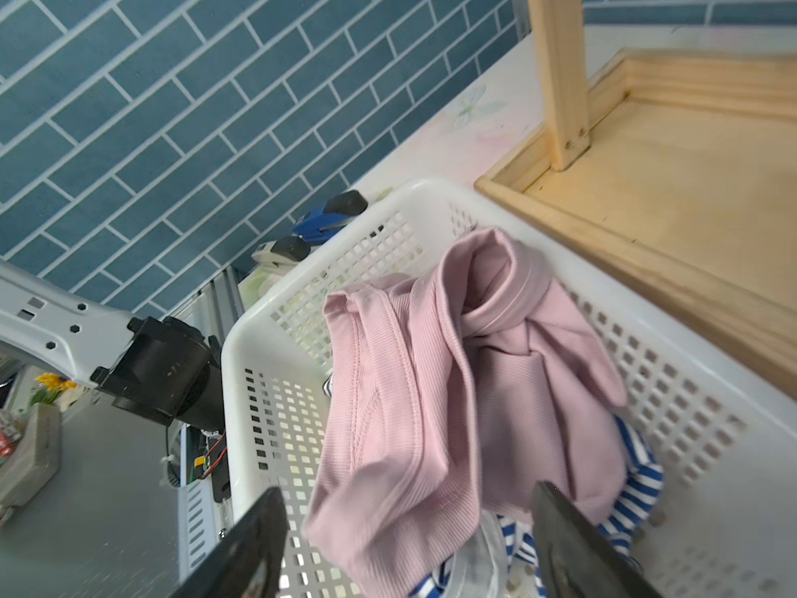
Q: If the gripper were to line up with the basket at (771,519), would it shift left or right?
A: Right.
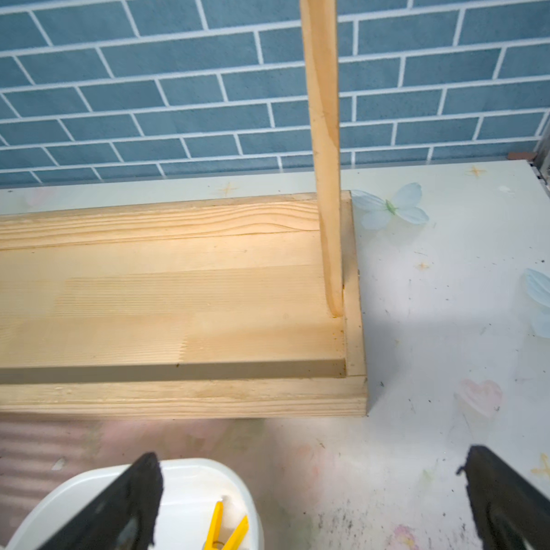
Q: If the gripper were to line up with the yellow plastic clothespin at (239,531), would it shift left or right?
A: Left.
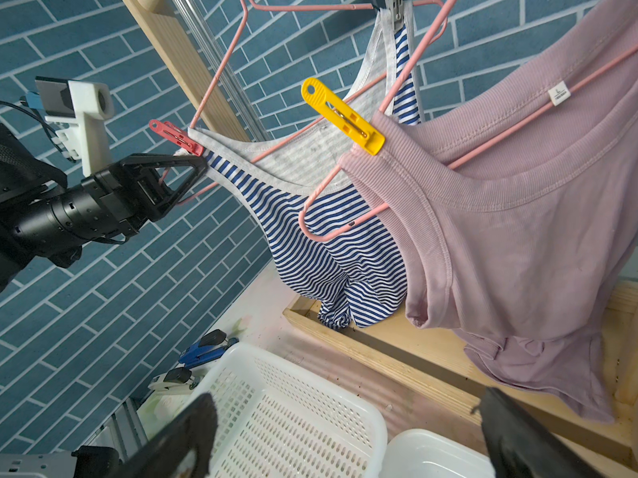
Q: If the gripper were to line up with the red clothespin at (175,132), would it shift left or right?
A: Left.
